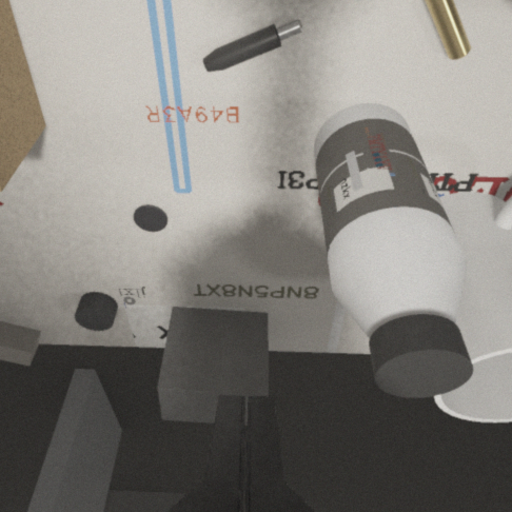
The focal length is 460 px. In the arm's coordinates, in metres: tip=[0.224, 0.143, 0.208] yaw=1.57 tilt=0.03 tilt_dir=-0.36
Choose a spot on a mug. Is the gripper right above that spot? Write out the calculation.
Mug: pixel (494, 308)
Spot straight below the gripper: (256, 123)
Error right in the picture ≈ 0.109 m
Error up in the picture ≈ -0.043 m
Picture right, in the arm's axes = (cos(yaw), sin(yaw)) = (cos(1.57), sin(1.57)) = (0.001, 1.000)
Picture up, in the arm's axes = (-sin(yaw), cos(yaw)) = (-1.000, 0.001)
Move = error right * picture right + error up * picture up = 0.109 * (0.001, 1.000) + (-0.043) * (-1.000, 0.001) = (0.043, 0.109) m
Target = tip + move = (0.224, 0.143) + (0.043, 0.109) = (0.267, 0.252) m
Length of the move = sqrt(0.043^2 + 0.109^2) = 0.117 m
Lined up (within 0.02 m)? 0.117 >= 0.02, so no
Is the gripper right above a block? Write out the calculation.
Block: pixel (212, 361)
Spot straight below the gripper: (256, 123)
Error right in the picture ≈ -0.025 m
Error up in the picture ≈ -0.158 m
Picture right, in the arm's axes = (cos(yaw), sin(yaw)) = (cos(1.57), sin(1.57)) = (0.001, 1.000)
Picture up, in the arm's axes = (-sin(yaw), cos(yaw)) = (-1.000, 0.001)
Move = error right * picture right + error up * picture up = -0.025 * (0.001, 1.000) + (-0.158) * (-1.000, 0.001) = (0.158, -0.025) m
Target = tip + move = (0.224, 0.143) + (0.158, -0.025) = (0.382, 0.118) m
Length of the move = sqrt(0.158^2 + (-0.025)^2) = 0.160 m
Lined up (within 0.02 m)? 0.160 >= 0.02, so no
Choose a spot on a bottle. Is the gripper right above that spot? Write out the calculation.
Bottle: pixel (392, 251)
Spot straight below the gripper: (256, 123)
Error right in the picture ≈ 0.048 m
Error up in the picture ≈ 0.009 m (measured in the arm's xy plane; from this camera angle, the point appears below the landing spot)
Picture right, in the arm's axes = (cos(yaw), sin(yaw)) = (cos(1.57), sin(1.57)) = (0.001, 1.000)
Picture up, in the arm's axes = (-sin(yaw), cos(yaw)) = (-1.000, 0.001)
Move = error right * picture right + error up * picture up = 0.048 * (0.001, 1.000) + 0.009 * (-1.000, 0.001) = (-0.009, 0.048) m
Target = tip + move = (0.224, 0.143) + (-0.009, 0.048) = (0.215, 0.191) m
Length of the move = sqrt((-0.009)^2 + 0.048^2) = 0.049 m
Lined up (within 0.02 m)? 0.049 >= 0.02, so no
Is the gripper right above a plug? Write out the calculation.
Plug: pixel (250, 46)
Spot straight below the gripper: (256, 123)
Error right in the picture ≈ -0.004 m
Error up in the picture ≈ 0.043 m
Picture right, in the arm's axes = (cos(yaw), sin(yaw)) = (cos(1.57), sin(1.57)) = (0.001, 1.000)
Picture up, in the arm's axes = (-sin(yaw), cos(yaw)) = (-1.000, 0.001)
Move = error right * picture right + error up * picture up = -0.004 * (0.001, 1.000) + 0.043 * (-1.000, 0.001) = (-0.043, -0.004) m
Target = tip + move = (0.224, 0.143) + (-0.043, -0.004) = (0.181, 0.139) m
Length of the move = sqrt((-0.043)^2 + (-0.004)^2) = 0.043 m
Lined up (within 0.02 m)? 0.043 >= 0.02, so no
